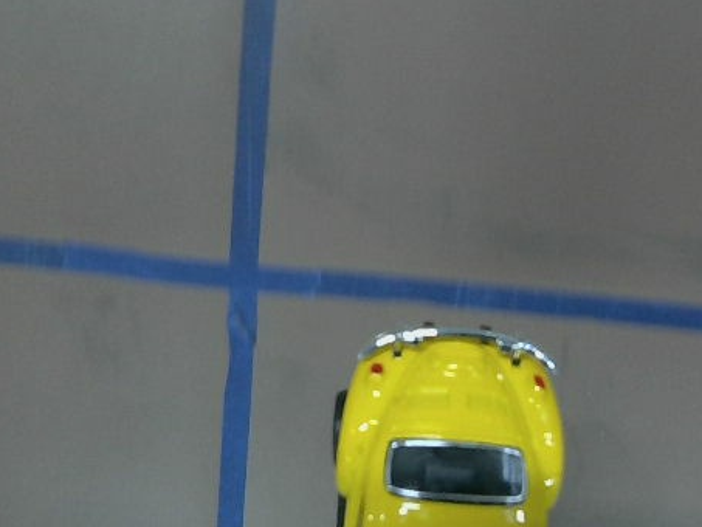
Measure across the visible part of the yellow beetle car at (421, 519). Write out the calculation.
Actual size ≈ 4.0 cm
Endpoints: (344, 519), (545, 520)
Apparent size = sqrt((545 - 344)^2 + (520 - 519)^2) = 201 px
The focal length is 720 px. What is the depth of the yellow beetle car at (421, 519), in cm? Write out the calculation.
Depth = focal length * actual size / apparent size = 720 * 4.0 / 201 = 14.3 cm
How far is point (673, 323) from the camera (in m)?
0.27
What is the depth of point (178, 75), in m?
0.24
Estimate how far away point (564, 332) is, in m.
0.27
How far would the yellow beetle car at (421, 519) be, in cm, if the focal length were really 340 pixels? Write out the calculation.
Depth = focal length * actual size / apparent size = 340 * 4.0 / 201 = 6.8 cm
